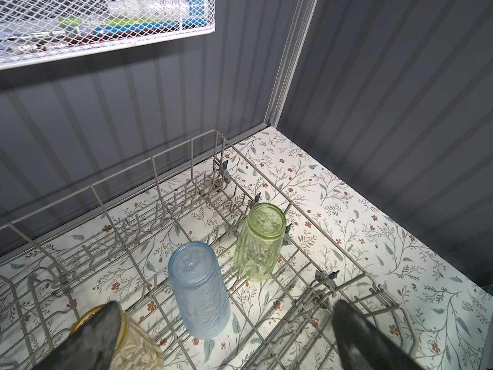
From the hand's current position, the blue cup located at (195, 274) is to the left.
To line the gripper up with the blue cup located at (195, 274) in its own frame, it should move 0.039 m left and 0.123 m down.
